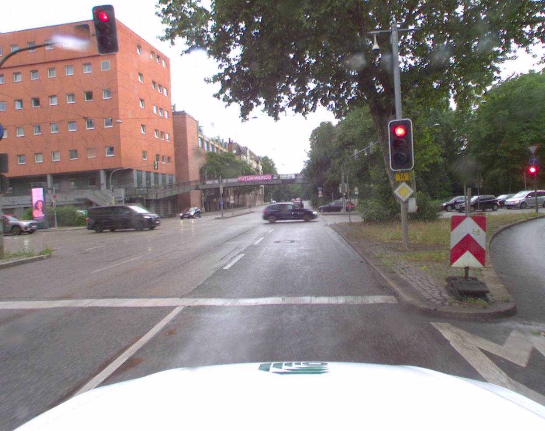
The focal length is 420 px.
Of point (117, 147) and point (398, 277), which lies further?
point (117, 147)

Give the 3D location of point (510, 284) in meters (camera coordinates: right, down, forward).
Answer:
(4.20, 1.20, 7.36)

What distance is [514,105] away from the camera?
2147 inches

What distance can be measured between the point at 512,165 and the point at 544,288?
54.7 meters

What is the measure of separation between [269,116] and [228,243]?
1211 centimetres

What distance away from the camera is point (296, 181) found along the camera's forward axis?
76.3 m

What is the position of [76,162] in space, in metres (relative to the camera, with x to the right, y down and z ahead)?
(-27.20, -7.33, 59.85)

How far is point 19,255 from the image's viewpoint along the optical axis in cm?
1414

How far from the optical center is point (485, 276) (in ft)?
24.9

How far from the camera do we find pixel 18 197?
203 ft

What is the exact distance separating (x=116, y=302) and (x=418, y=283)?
4851mm

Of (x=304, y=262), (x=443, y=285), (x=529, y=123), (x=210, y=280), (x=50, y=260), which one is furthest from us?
(x=529, y=123)

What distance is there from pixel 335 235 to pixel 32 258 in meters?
11.0

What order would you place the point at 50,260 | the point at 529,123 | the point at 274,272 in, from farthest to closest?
the point at 529,123 → the point at 50,260 → the point at 274,272

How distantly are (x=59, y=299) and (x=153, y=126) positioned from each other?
2546 inches

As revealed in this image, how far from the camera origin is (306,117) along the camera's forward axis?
1159 inches

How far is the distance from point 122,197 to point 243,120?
4248cm

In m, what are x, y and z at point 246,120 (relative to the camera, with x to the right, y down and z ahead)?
(-1.27, -4.62, 20.74)

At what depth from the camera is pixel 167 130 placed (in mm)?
73356

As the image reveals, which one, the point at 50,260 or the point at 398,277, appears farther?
the point at 50,260

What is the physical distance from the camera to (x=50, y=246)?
575 inches

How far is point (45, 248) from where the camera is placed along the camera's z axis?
14391mm
